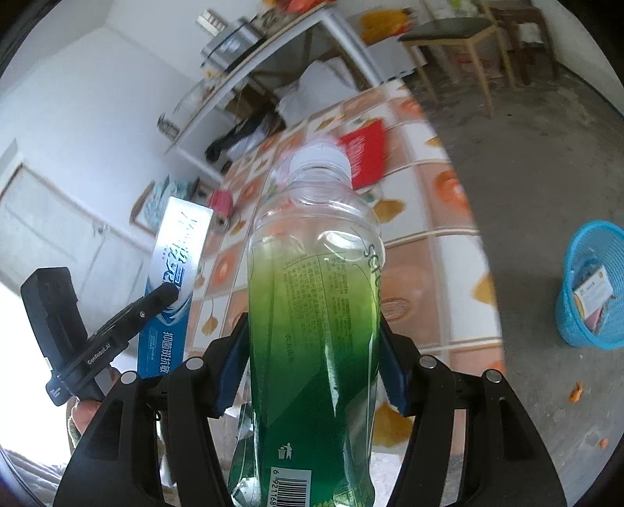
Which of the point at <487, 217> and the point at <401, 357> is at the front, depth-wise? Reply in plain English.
The point at <401, 357>, by the look of it.

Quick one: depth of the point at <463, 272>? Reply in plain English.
About 6.3 inches.

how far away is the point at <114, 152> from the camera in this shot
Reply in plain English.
It's about 50.9 inches away.

